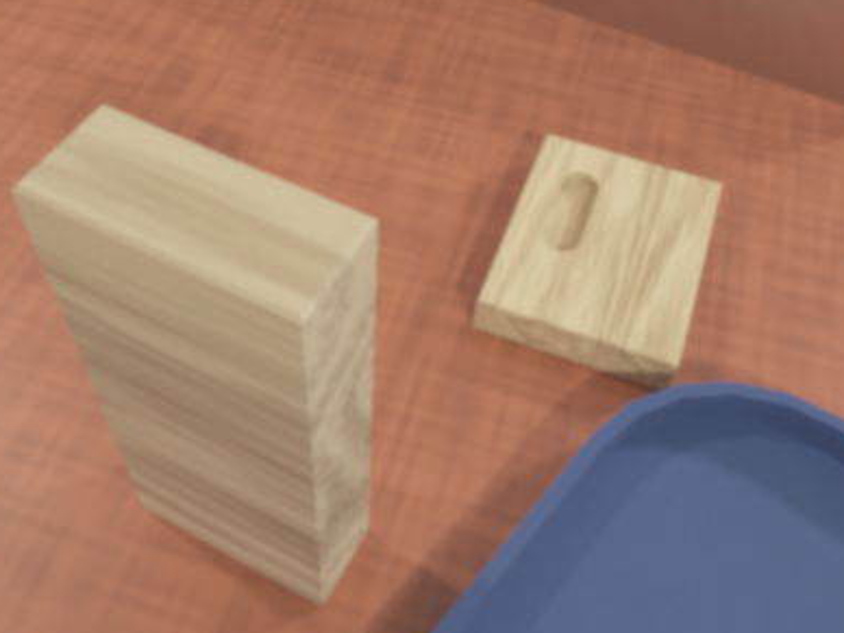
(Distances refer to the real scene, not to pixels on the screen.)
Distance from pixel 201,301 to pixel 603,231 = 15 centimeters
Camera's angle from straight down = 35 degrees
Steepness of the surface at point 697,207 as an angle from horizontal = 0 degrees
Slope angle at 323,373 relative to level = 90 degrees
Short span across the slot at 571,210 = 1 centimeter
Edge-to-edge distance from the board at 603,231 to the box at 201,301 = 6 centimeters
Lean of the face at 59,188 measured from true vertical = 89 degrees
